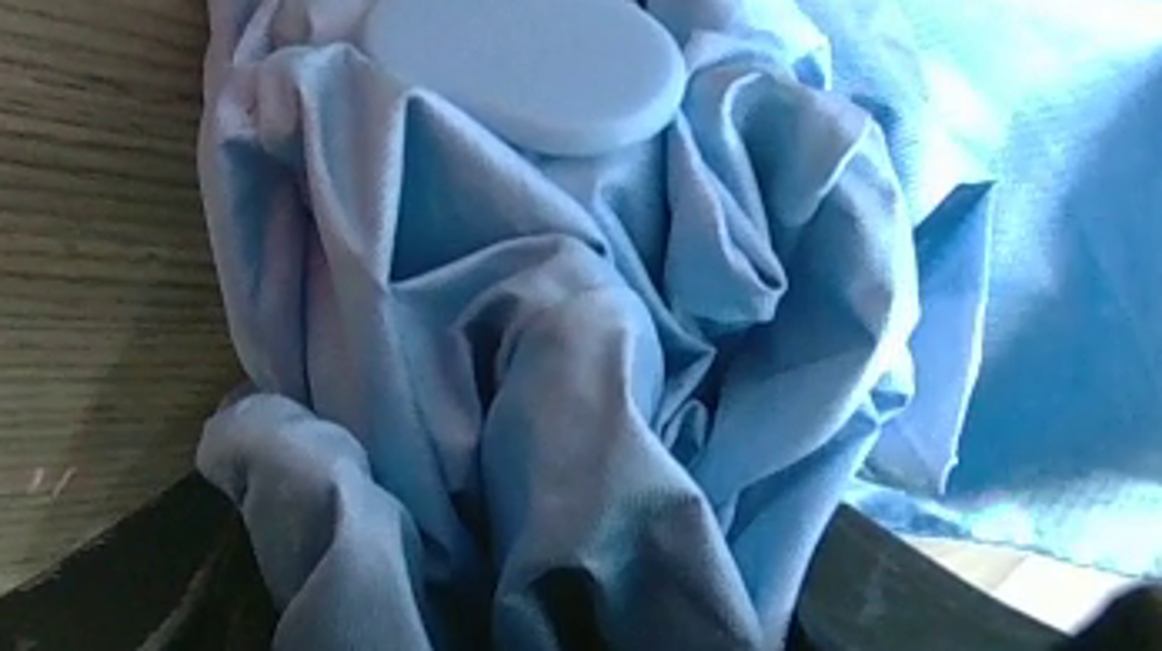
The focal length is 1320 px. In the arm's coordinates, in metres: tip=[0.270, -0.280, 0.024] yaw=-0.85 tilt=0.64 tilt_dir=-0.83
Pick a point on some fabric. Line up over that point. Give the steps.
Fabric: at (1083, 238)
Where the gripper would land: (429, 305)
Error right in the picture ≈ 0.056 m
Error up in the picture ≈ 0.017 m
Picture right, in the arm's axes = (cos(yaw), sin(yaw)) = (cos(-0.85), sin(-0.85)) = (0.660, -0.751)
Picture up, in the arm's axes = (-sin(yaw), cos(yaw)) = (0.751, 0.660)
Move = error right × picture right + error up × picture up = 0.056 × (0.660, -0.751) + 0.017 × (0.751, 0.660) = (0.050, -0.031) m
Target = tip + move = (0.270, -0.280) + (0.050, -0.031) = (0.320, -0.311) m
Length of the move = √(0.050² + (-0.031)²) = 0.059 m
Lined up before moving (within 0.02 m)? 0.059 ≥ 0.02, so no
